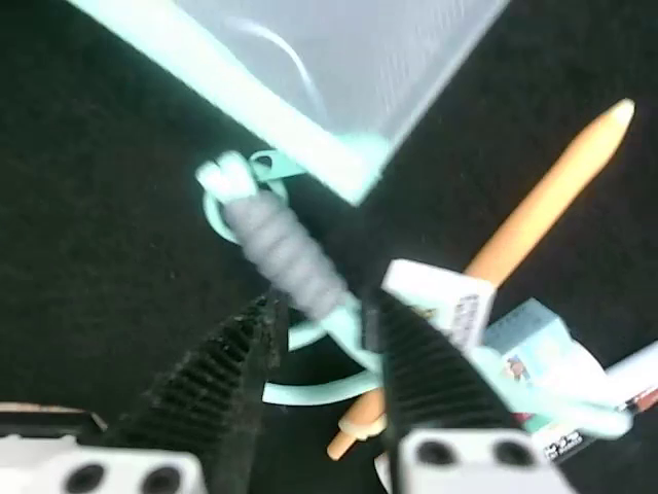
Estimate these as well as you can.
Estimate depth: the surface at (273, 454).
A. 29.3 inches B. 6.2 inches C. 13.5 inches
B
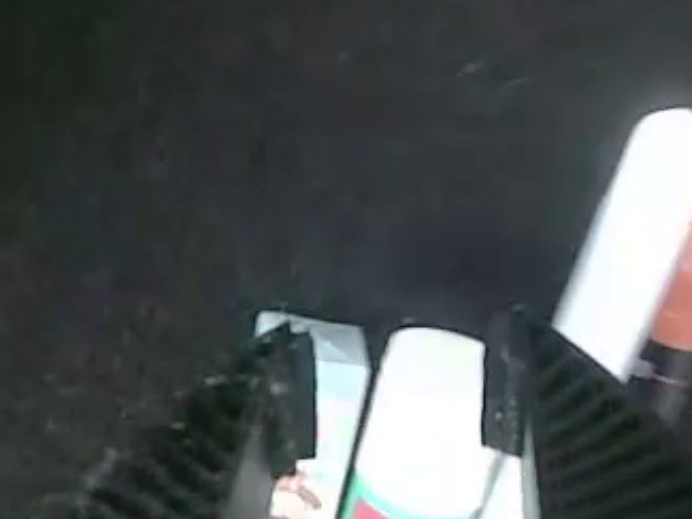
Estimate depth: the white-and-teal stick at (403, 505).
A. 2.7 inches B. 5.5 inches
B
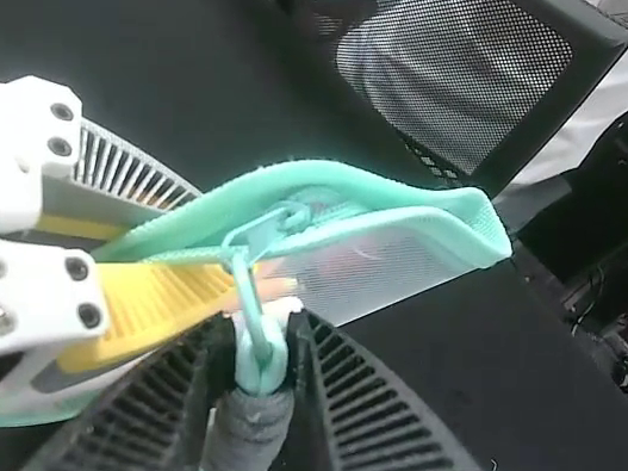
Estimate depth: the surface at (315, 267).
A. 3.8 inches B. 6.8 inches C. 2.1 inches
B
